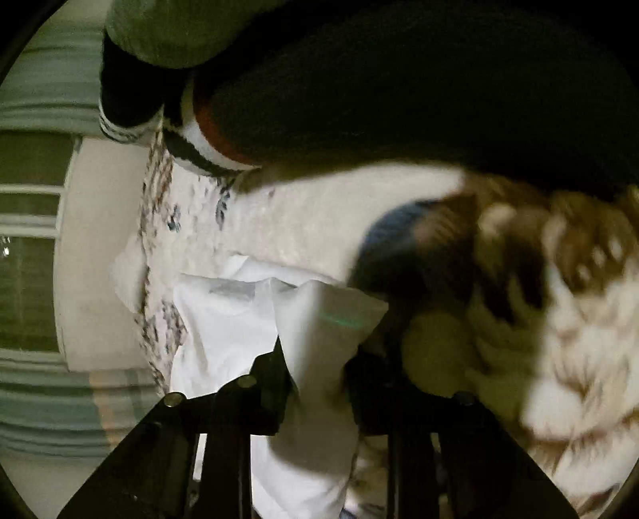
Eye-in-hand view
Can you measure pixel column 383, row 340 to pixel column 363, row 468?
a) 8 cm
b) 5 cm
a

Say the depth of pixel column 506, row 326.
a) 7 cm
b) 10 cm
a

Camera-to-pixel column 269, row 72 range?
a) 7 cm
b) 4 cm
a

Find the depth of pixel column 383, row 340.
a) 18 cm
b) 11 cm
b

